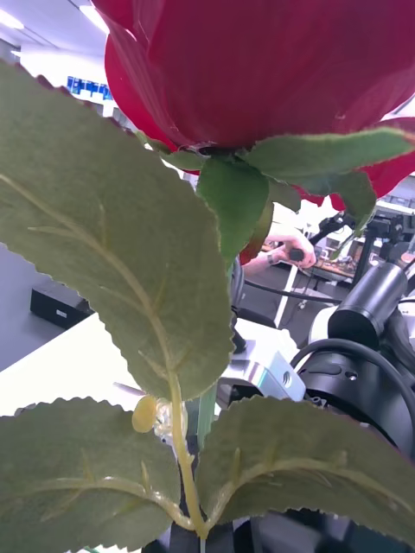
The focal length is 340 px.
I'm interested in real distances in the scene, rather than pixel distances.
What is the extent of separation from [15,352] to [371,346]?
2053 mm

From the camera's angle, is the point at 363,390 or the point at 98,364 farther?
the point at 98,364

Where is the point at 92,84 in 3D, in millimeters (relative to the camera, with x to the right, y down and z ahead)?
(-1837, -3150, 5483)

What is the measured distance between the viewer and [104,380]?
676 mm

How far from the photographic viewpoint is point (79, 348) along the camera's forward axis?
0.76 m

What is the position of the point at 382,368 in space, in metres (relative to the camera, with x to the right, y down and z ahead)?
(0.106, 0.055, 0.201)

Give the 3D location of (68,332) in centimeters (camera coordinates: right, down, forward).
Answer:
(-32.9, 13.4, 81.3)

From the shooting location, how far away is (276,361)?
14.6 centimetres

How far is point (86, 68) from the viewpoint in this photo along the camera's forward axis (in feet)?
17.79

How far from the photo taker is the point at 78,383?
648 millimetres

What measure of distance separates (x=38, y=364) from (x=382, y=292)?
2.125 ft

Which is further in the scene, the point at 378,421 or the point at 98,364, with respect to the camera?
the point at 98,364

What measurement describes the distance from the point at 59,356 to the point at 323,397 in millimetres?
648

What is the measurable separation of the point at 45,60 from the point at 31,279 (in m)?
4.36

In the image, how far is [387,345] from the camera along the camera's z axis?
0.750 feet

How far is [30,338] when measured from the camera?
6.664 ft

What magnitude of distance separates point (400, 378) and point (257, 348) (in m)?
0.10

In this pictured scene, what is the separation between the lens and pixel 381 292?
247 mm

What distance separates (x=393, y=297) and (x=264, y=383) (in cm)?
16.0

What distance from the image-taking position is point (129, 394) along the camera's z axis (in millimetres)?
654
